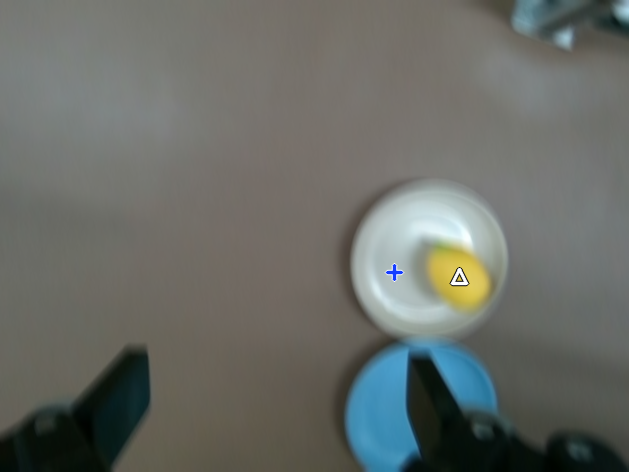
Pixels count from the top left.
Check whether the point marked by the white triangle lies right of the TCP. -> Yes
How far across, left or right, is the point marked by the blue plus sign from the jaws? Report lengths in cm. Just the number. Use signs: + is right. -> +12.1
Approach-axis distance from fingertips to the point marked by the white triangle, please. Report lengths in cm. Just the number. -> 34.3
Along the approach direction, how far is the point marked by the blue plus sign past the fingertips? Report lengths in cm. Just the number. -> 39.2
